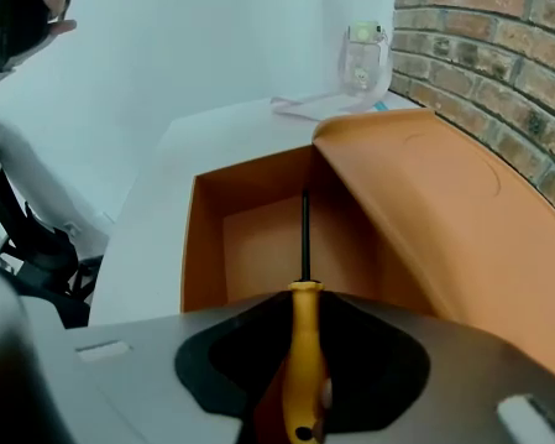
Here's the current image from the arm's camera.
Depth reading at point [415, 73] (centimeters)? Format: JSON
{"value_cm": 28.2}
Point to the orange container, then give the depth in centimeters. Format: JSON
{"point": [250, 241], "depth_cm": 16.8}
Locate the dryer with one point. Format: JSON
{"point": null}
